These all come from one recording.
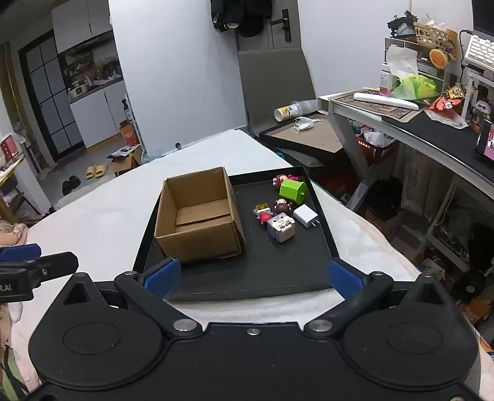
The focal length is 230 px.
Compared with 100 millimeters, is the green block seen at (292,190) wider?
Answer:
No.
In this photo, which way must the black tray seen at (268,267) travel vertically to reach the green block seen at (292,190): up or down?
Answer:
Up.
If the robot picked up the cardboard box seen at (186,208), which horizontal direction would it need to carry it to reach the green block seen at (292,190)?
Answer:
Right.
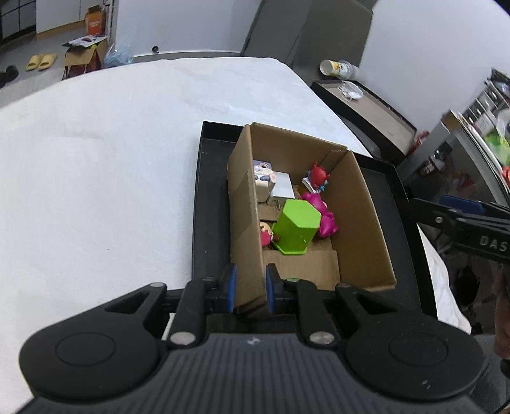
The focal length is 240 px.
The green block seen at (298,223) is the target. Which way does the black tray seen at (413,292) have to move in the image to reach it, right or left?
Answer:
Left.
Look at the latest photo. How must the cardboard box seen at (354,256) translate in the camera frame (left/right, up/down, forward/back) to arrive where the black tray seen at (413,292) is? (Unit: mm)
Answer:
171 millimeters right, then 94 millimeters down, then 75 millimeters forward.
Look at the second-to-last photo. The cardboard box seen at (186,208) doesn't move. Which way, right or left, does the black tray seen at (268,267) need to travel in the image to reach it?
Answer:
Left.
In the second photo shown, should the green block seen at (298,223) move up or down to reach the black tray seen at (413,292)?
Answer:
Down.
